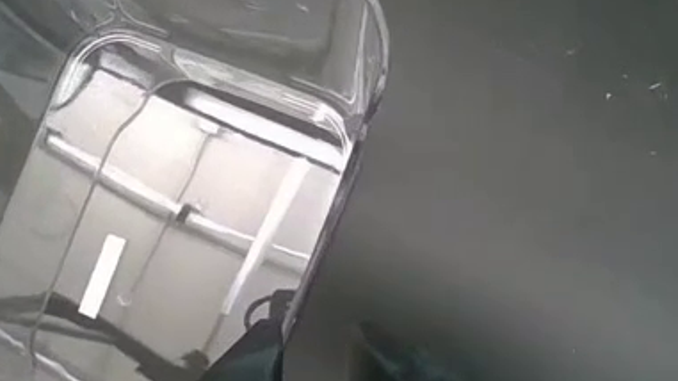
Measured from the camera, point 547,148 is 253 millimetres away.
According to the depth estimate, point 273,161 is 259 millimetres from the camera.
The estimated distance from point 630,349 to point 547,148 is 87 millimetres.
